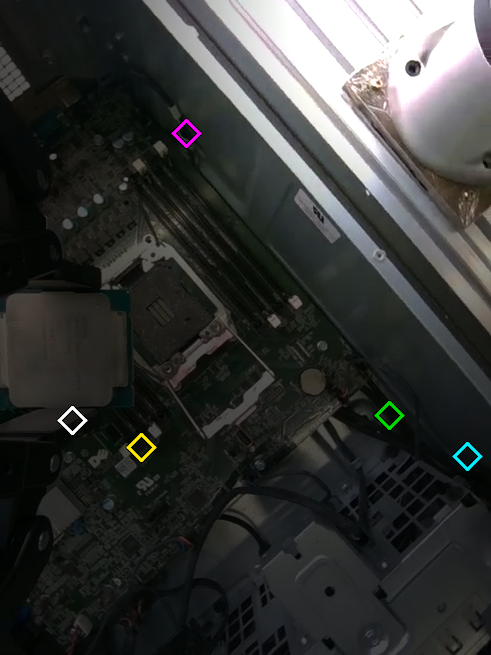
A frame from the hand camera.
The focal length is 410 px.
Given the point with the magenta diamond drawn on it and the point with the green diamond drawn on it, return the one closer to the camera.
The point with the magenta diamond drawn on it.
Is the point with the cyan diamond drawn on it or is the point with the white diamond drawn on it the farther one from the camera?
The point with the cyan diamond drawn on it.
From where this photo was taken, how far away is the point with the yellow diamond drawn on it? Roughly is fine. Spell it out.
Twelve inches.
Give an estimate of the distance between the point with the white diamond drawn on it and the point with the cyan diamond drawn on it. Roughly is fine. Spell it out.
Ten inches.
